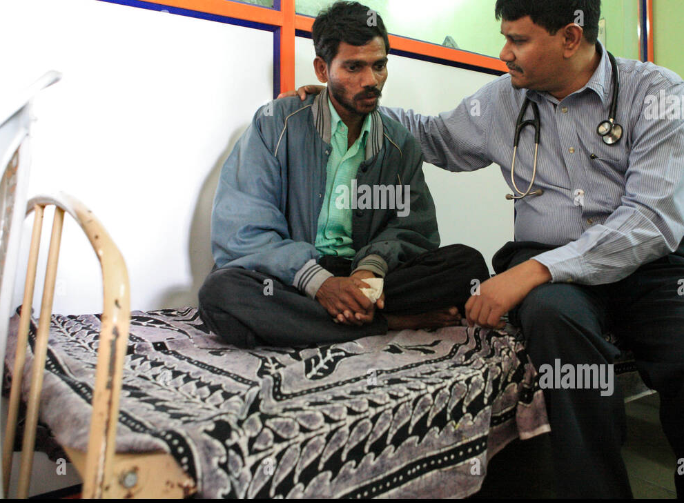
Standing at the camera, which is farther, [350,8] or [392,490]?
[350,8]

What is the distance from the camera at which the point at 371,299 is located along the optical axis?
4.38 feet

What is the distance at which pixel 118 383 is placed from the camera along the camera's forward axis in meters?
0.72

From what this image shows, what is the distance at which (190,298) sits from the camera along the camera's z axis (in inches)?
68.9

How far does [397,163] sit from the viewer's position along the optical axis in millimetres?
1666

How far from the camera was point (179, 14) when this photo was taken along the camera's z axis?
1665 millimetres

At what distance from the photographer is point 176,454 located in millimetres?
804

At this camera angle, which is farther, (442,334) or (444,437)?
(442,334)

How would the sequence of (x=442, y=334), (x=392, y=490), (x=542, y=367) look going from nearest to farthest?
(x=392, y=490) < (x=542, y=367) < (x=442, y=334)

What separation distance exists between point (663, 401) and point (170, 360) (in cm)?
106

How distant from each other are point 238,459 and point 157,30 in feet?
4.19

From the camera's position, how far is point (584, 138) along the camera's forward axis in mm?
1456

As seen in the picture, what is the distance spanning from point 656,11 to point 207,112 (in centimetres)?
268

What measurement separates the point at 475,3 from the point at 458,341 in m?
1.76

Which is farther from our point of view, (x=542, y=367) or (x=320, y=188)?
(x=320, y=188)

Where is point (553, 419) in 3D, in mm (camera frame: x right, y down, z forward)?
(426, 338, 1137)

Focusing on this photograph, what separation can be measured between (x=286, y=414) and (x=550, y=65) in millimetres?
1104

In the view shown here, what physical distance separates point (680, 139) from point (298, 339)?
1.03m

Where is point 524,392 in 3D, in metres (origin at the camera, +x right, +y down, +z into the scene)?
(0.39, 0.30, 1.22)

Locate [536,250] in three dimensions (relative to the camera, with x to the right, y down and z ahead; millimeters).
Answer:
(506, -4, 1461)

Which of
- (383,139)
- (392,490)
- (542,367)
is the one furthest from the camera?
(383,139)

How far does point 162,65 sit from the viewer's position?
5.41 feet

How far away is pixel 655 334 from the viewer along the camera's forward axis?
4.08 feet
